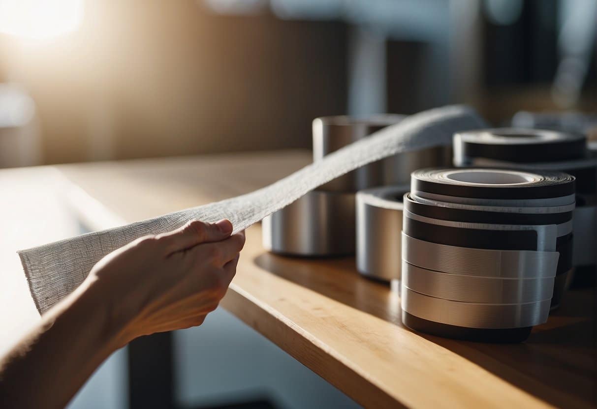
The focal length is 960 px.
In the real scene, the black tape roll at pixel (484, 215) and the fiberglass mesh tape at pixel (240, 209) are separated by 26.7 cm, point to point.
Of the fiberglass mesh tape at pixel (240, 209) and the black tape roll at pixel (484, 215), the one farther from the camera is the fiberglass mesh tape.
